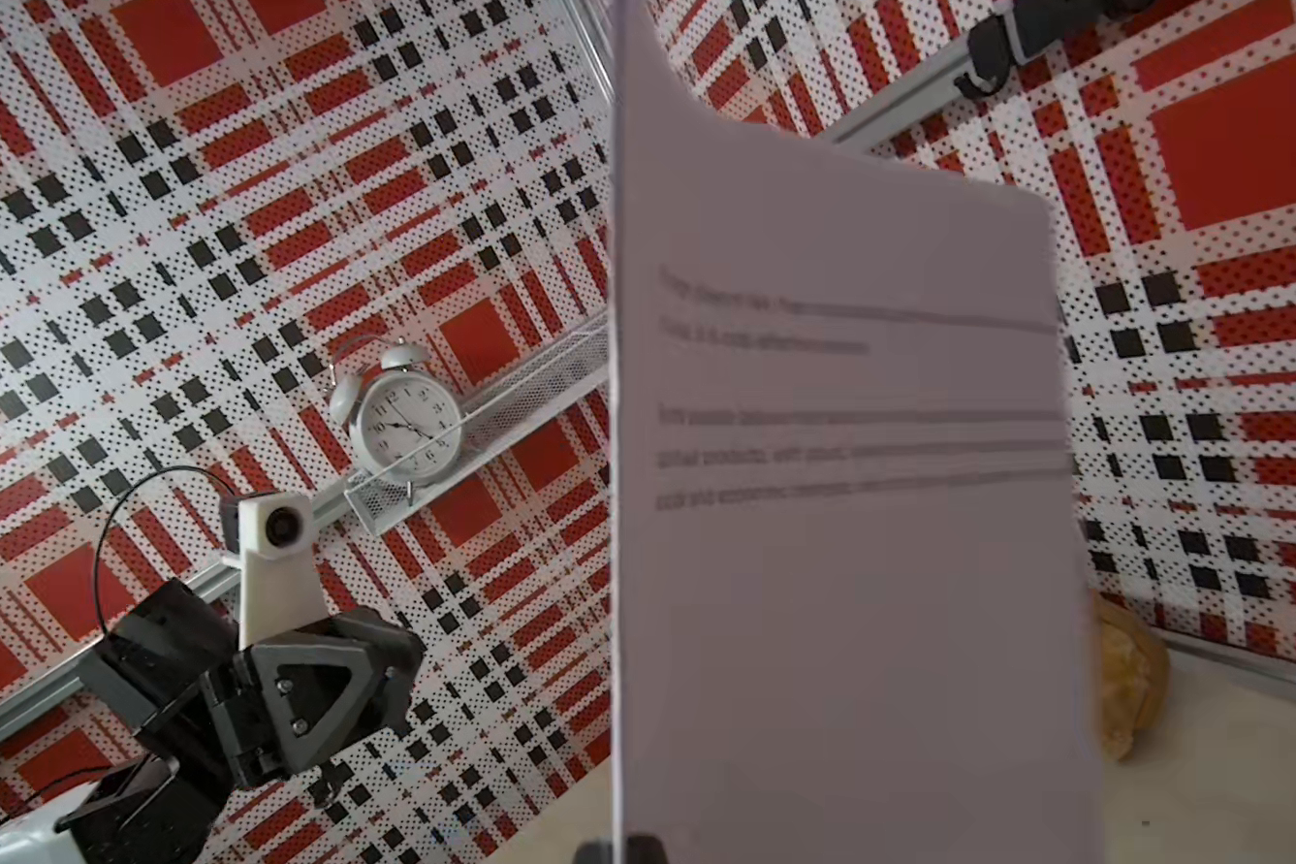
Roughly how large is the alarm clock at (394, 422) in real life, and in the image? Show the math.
Physical size ≈ 11.1 cm
Edges: (352, 448), (450, 390)
Size in the image = sqrt((450 - 352)^2 + (448 - 390)^2) = 114 px
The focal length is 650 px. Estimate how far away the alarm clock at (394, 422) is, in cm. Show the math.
Distance = focal length * physical size / size in the image = 650 * 11.1 / 114 = 63.3 cm
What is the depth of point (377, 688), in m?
0.341
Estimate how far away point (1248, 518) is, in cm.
46.9
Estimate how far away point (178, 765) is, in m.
0.404
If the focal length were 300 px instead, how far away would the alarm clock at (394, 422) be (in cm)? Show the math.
Distance = focal length * physical size / size in the image = 300 * 11.1 / 114 = 29.2 cm
